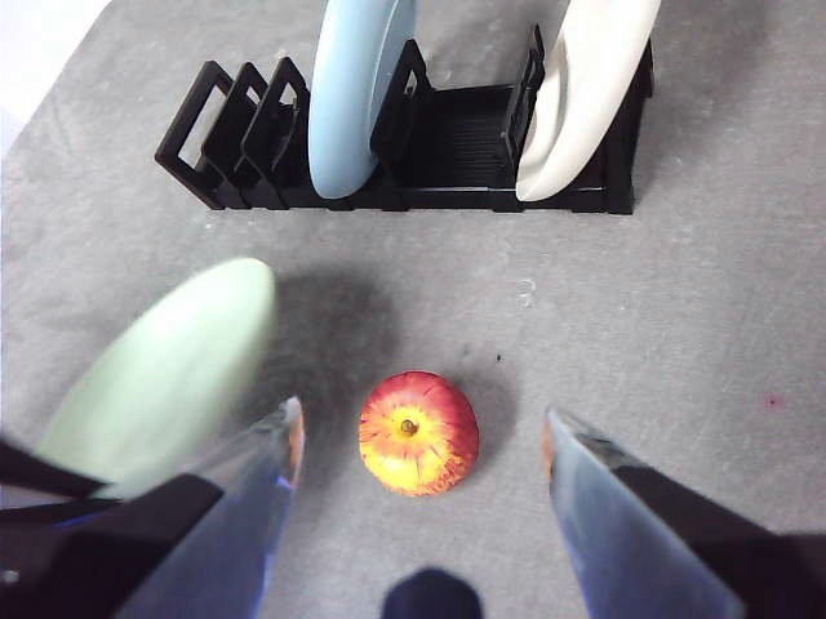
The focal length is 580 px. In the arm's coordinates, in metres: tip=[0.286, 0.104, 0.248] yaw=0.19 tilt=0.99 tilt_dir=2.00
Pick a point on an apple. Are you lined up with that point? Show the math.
Apple: at (416, 432)
Where the gripper would land if it went straight down: (565, 575)
Gap right in the image ≈ -0.065 m
Gap up in the image ≈ 0.068 m
Image right, in the arm's axes = (cos(yaw), sin(yaw)) = (cos(0.19), sin(0.19)) = (0.982, 0.189)
Image up, in the arm's axes = (-sin(yaw), cos(yaw)) = (-0.189, 0.982)
Move = gap right * image right + gap up * image up = -0.065 * (0.982, 0.189) + 0.068 * (-0.189, 0.982) = (-0.077, 0.054) m
Goal = tip + move = (0.286, 0.104) + (-0.077, 0.054) = (0.209, 0.158) m
Length of the move = sqrt((-0.077)^2 + 0.054^2) = 0.094 m
Lined up (within 0.02 m)? 0.094 >= 0.02, so no
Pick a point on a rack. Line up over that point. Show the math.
Rack: at (439, 143)
Where the gripper would land if it went straight down: (565, 575)
Gap right in the image ≈ -0.058 m
Gap up in the image ≈ 0.334 m
Image right, in the arm's axes = (cos(yaw), sin(yaw)) = (cos(0.19), sin(0.19)) = (0.982, 0.189)
Image up, in the arm's axes = (-sin(yaw), cos(yaw)) = (-0.189, 0.982)
Move = gap right * image right + gap up * image up = -0.058 * (0.982, 0.189) + 0.334 * (-0.189, 0.982) = (-0.120, 0.317) m
Goal = tip + move = (0.286, 0.104) + (-0.120, 0.317) = (0.166, 0.421) m
Length of the move = sqrt((-0.120)^2 + 0.317^2) = 0.339 m
Lined up before moving (within 0.02 m)? 0.339 >= 0.02, so no
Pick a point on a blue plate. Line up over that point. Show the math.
Blue plate: at (359, 84)
Where the gripper would land if it went straight down: (565, 575)
Gap right in the image ≈ -0.069 m
Gap up in the image ≈ 0.255 m
Image right, in the arm's axes = (cos(yaw), sin(yaw)) = (cos(0.19), sin(0.19)) = (0.982, 0.189)
Image up, in the arm's axes = (-sin(yaw), cos(yaw)) = (-0.189, 0.982)
Move = gap right * image right + gap up * image up = -0.069 * (0.982, 0.189) + 0.255 * (-0.189, 0.982) = (-0.116, 0.237) m
Goal = tip + move = (0.286, 0.104) + (-0.116, 0.237) = (0.170, 0.341) m
Length of the move = sqrt((-0.116)^2 + 0.237^2) = 0.264 m
Lined up before moving (within 0.02 m)? 0.264 >= 0.02, so no
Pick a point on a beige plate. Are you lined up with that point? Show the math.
Beige plate: at (584, 84)
Where the gripper would land if it went straight down: (565, 575)
Gap right in the image ≈ 0.055 m
Gap up in the image ≈ 0.193 m
Image right, in the arm's axes = (cos(yaw), sin(yaw)) = (cos(0.19), sin(0.19)) = (0.982, 0.189)
Image up, in the arm's axes = (-sin(yaw), cos(yaw)) = (-0.189, 0.982)
Move = gap right * image right + gap up * image up = 0.055 * (0.982, 0.189) + 0.193 * (-0.189, 0.982) = (0.018, 0.200) m
Goal = tip + move = (0.286, 0.104) + (0.018, 0.200) = (0.304, 0.304) m
Length of the move = sqrt(0.018^2 + 0.200^2) = 0.201 m
Lined up (within 0.02 m)? 0.201 >= 0.02, so no
